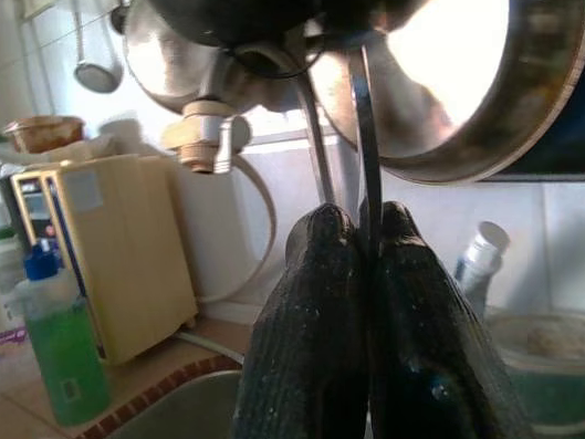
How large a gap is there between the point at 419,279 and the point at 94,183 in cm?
59.1

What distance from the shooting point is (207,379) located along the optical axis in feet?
1.970

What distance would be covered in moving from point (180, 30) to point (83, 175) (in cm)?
27.2

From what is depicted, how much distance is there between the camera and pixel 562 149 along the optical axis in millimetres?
336

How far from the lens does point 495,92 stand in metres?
0.309

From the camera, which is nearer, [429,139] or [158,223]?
[429,139]

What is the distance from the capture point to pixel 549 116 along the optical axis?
1.030ft

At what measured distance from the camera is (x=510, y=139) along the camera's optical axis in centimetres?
33.7

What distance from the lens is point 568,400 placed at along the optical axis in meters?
0.320

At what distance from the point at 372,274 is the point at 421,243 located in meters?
0.010

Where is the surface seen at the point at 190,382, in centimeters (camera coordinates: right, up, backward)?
(-13.2, -21.2, -59.7)

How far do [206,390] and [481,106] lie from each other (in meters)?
0.486

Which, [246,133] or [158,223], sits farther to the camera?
[158,223]

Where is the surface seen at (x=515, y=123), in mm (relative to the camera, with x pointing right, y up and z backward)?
(171, 73, -328)

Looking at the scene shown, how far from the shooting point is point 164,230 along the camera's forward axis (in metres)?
0.668

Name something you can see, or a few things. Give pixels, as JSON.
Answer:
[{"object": "spoon handle", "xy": [365, 140]}]

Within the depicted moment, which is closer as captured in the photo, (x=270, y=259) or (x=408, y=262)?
(x=408, y=262)

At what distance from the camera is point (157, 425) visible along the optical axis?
1.852ft
